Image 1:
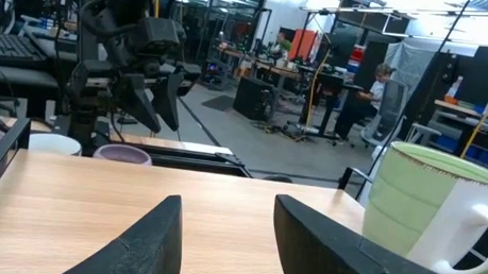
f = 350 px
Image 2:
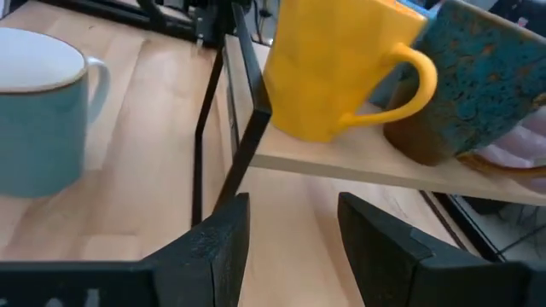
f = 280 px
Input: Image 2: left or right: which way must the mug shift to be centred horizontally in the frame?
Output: right
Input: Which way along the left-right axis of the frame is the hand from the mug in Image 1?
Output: left
